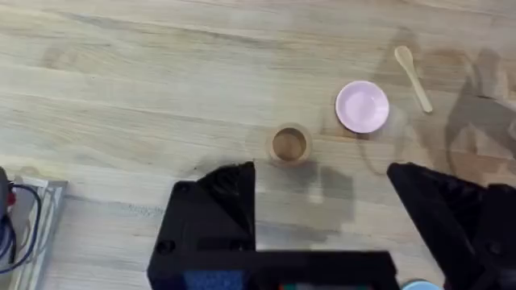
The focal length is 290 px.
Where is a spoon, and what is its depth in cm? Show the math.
Position in the image: (401, 52)
Opposite edges: (399, 47), (431, 111)
Size in pixels = √((431 - 399)² + (111 - 47)²) = 72 px
True size ≈ 11.0 cm
Depth = focal length · true size / size in pixels = 290 · 11.0 / 72 = 44.3 cm
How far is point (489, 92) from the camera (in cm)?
45.1
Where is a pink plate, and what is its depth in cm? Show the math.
Position in the image: (363, 101)
Opposite edges: (335, 106), (389, 106)
Size in pixels = 389 - 335 = 54 px
True size ≈ 7.9 cm
Depth = focal length · true size / size in pixels = 290 · 7.9 / 54 = 42.4 cm
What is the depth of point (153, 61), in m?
0.451
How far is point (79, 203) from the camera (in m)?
0.426
